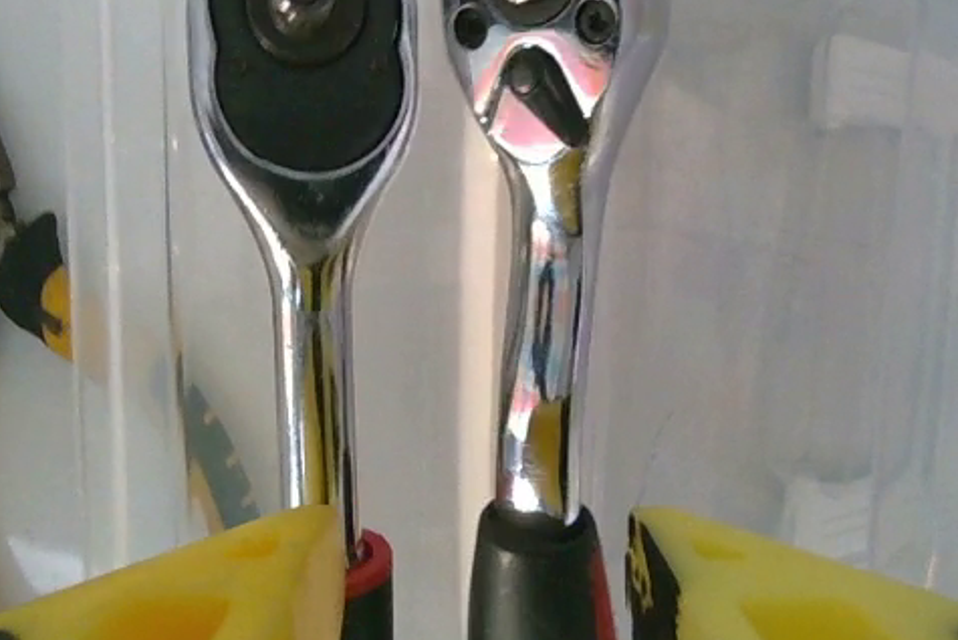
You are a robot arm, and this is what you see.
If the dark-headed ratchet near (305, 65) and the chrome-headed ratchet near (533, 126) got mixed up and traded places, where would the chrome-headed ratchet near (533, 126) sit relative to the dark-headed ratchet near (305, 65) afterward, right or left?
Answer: left
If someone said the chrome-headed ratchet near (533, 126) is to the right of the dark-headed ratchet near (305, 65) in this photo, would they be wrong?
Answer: no
